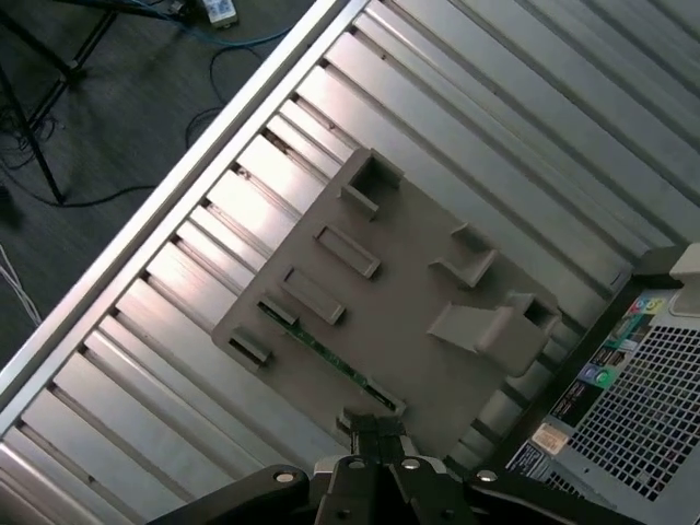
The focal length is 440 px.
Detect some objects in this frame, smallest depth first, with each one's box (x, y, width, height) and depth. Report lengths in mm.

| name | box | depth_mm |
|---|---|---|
| green RAM module | [257, 303, 140, 108] | 341 |
| black metal stand | [28, 12, 89, 118] | 1157 |

